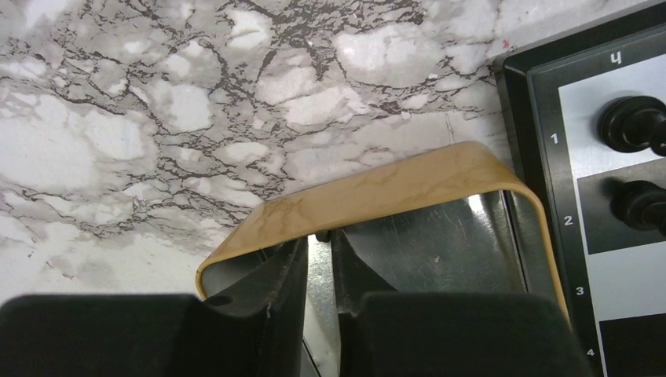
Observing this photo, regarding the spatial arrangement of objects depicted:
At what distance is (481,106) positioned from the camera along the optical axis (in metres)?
0.130

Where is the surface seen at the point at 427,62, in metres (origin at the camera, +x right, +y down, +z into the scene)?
(0.034, -0.049, 0.128)

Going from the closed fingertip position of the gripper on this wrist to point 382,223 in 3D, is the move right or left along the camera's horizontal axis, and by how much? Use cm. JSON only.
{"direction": "right", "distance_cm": 2.8}

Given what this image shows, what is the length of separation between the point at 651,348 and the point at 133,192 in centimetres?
24.2

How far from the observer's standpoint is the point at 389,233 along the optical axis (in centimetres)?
15.3

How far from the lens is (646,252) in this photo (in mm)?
121

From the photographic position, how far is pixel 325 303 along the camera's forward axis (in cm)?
17.3

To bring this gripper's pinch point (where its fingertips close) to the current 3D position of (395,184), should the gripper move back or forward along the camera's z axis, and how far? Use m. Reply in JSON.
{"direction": "back", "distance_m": 0.028}

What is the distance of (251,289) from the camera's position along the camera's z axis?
8.1cm

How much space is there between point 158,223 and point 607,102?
199mm

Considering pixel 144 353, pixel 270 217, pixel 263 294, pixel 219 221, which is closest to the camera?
pixel 144 353

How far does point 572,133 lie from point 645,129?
0.060ft

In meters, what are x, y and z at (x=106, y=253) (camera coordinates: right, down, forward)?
(-0.132, 0.035, 0.194)

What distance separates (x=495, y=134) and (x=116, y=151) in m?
0.175

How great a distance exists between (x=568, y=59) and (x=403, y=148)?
62 millimetres

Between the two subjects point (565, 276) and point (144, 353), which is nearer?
point (144, 353)

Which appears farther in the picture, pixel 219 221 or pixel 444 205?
pixel 219 221

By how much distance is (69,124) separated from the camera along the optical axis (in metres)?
0.167

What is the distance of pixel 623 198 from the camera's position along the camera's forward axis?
0.377 ft

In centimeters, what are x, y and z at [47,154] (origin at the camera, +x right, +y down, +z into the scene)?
(-15.2, -2.0, 17.7)

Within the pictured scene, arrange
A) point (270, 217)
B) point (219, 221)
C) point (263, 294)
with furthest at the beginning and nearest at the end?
1. point (219, 221)
2. point (270, 217)
3. point (263, 294)

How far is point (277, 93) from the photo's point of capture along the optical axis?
0.468ft

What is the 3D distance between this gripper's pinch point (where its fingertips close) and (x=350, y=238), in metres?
0.016

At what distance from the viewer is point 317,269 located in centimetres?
16.5

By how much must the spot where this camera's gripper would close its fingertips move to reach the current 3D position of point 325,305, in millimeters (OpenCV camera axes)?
(2, 39, 24)

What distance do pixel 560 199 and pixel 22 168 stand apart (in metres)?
0.259
